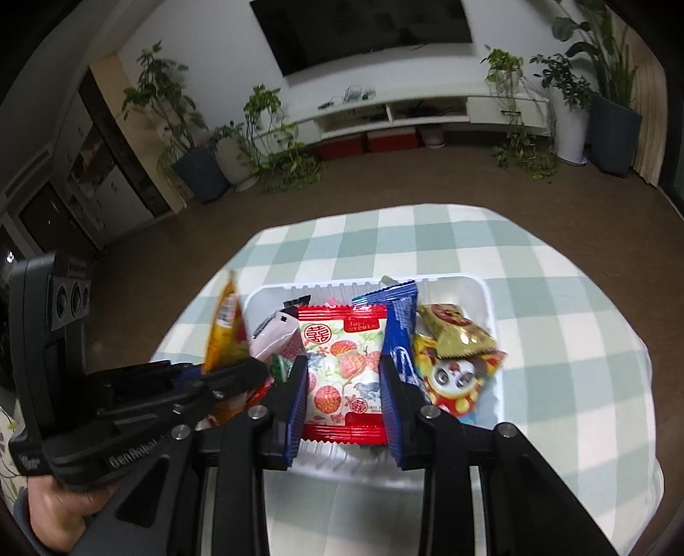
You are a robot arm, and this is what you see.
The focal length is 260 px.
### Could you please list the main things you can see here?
I can see a gripper, several snack packets, a white container, a table with a checked cloth, potted plants, a low white cabinet, a television and part of a hand.

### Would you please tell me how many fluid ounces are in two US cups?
There are 16 US fluid ounces in two US cups.

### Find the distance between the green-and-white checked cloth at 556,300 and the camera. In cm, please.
approx. 21.6 cm

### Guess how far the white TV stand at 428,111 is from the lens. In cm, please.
approx. 131.7 cm

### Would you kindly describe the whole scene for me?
A black gripper is holding a red and white packet above a white container of colourful snack packets on a round-edged table. Behind the table is a living area with a brown floor, a white wall and several potted plants. A hand is visible at the lower left, near another black device.

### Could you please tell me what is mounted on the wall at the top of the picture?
It is a large black flat-screen television.

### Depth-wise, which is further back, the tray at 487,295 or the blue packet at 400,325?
the tray

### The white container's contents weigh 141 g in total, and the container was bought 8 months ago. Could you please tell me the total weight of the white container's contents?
141 g

